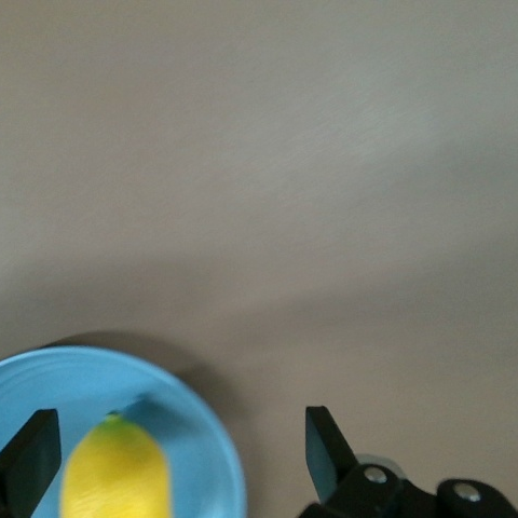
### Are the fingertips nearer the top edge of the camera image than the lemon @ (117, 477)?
yes

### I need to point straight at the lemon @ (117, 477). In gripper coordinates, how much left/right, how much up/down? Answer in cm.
left: 3.9cm and down: 6.1cm

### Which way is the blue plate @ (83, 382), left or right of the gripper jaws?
left

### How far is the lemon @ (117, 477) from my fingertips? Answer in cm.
8.7cm

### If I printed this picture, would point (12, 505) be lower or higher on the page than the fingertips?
lower

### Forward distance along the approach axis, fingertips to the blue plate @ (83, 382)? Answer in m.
0.089m

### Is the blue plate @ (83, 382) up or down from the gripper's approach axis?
down

